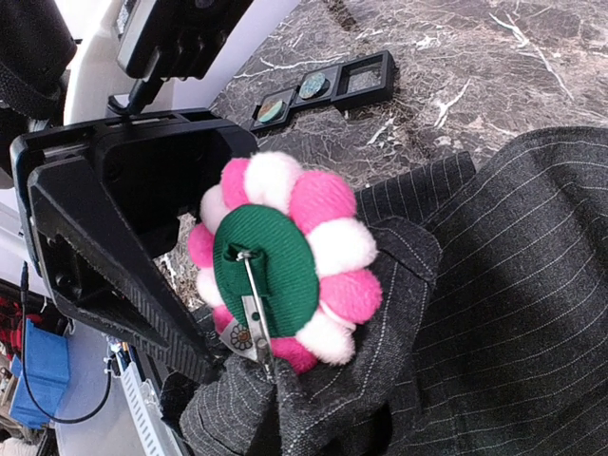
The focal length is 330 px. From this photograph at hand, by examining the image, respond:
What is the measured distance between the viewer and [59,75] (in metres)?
0.123

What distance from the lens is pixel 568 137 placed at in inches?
4.45

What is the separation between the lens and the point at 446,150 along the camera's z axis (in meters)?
0.260

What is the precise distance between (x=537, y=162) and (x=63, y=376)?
816mm

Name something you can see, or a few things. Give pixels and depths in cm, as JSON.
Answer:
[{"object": "pink brooch", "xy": [285, 256], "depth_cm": 9.3}, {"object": "garment", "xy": [513, 247], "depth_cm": 12.2}]

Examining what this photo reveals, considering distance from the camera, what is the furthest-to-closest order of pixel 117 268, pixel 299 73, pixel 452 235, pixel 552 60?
pixel 299 73 → pixel 552 60 → pixel 452 235 → pixel 117 268

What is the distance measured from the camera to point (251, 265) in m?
0.098

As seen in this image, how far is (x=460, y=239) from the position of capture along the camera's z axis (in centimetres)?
15.1

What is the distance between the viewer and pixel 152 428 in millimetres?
327

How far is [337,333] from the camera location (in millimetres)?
91

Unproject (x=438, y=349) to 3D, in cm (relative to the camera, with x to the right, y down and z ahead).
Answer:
(8.3, 7.0, 16.7)

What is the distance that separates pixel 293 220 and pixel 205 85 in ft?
1.993

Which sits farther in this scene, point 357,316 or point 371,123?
point 371,123

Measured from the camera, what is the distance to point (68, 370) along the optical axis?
0.555 metres

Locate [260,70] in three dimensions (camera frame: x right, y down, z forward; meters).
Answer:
(-0.063, -0.287, 0.543)

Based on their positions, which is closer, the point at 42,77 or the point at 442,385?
the point at 42,77

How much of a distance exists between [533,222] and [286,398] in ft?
0.394

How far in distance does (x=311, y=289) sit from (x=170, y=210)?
87 millimetres
